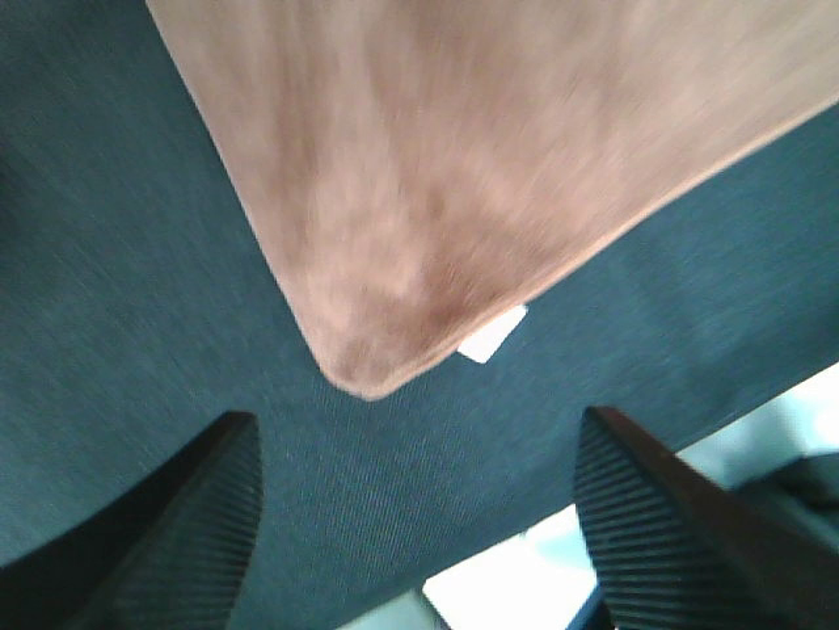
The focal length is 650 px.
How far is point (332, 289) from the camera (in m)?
0.26
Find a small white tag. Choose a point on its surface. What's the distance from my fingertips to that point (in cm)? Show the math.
Where the fingertips would meet: pixel (416, 456), depth ≈ 12.1 cm
Small white tag: pixel (479, 347), depth ≈ 27.5 cm
Ahead = object depth − fingertip depth = 27.5 − 12.1 = 15.4 cm
Right of the fingertips ≈ 2.6 cm
Down from the fingertips ≈ -0.6 cm
Straight-line distance = √(ahead² + right² + down²) = √(15.4² + 2.6² + (-0.6)²) = 15.6 cm
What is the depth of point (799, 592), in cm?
6.4
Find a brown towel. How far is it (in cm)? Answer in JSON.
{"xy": [433, 156], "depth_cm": 24.2}
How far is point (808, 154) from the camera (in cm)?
26.0
